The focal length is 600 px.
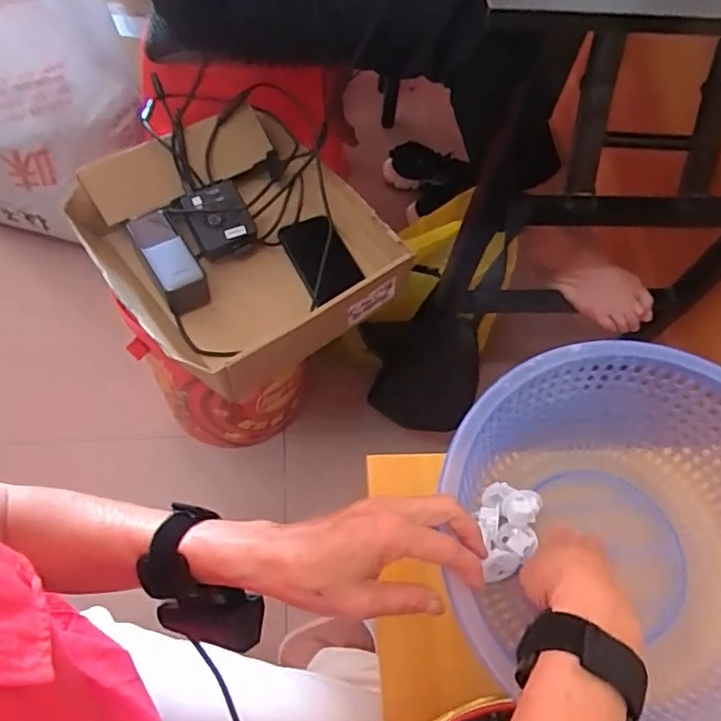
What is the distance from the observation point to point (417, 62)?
2.143 ft

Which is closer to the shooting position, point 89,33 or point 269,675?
point 269,675

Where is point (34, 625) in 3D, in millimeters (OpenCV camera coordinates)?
(-161, 131, 297)

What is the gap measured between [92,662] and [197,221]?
1.647 ft

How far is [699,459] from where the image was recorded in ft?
1.654

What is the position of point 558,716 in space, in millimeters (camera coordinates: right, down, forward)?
(86, 154, 260)

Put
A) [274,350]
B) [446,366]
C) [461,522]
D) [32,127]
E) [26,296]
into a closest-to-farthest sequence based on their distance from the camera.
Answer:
[461,522] → [274,350] → [446,366] → [32,127] → [26,296]

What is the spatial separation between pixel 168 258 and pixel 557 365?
47.3cm

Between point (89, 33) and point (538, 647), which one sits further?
point (89, 33)

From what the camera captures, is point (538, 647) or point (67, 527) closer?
point (538, 647)

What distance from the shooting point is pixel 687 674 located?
454 millimetres

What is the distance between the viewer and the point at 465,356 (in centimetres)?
81.7

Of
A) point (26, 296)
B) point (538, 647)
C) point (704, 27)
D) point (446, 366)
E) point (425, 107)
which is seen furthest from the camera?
point (425, 107)

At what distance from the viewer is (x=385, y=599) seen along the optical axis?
1.150ft

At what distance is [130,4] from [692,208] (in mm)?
993

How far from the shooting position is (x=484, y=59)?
589 mm

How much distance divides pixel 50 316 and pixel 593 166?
3.564 ft

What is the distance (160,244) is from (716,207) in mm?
658

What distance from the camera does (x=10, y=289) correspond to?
1.239 m

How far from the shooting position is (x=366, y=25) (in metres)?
0.623

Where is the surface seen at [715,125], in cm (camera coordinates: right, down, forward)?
(38.6, -25.5, 65.3)

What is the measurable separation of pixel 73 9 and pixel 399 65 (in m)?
0.618

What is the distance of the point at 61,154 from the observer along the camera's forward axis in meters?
1.001
